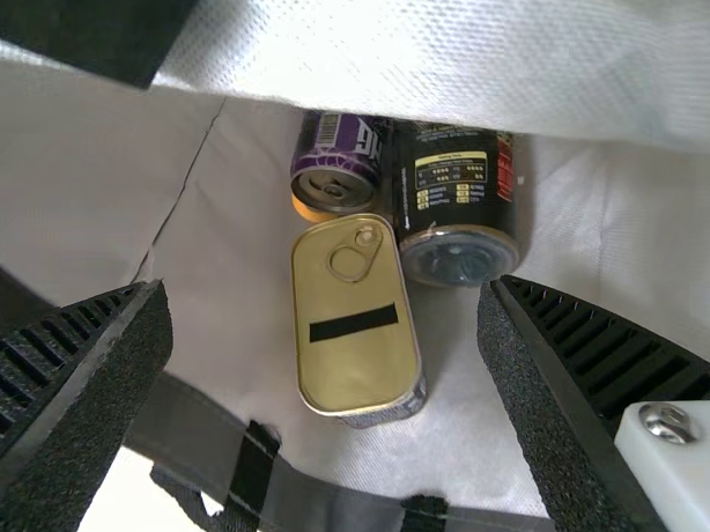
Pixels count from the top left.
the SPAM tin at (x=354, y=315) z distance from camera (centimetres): 22.8
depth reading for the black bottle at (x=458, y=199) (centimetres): 22.7
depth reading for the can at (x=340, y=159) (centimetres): 24.8
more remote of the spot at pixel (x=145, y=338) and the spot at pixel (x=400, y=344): spot at pixel (x=400, y=344)
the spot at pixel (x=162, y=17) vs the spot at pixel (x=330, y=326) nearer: spot at pixel (x=162, y=17)
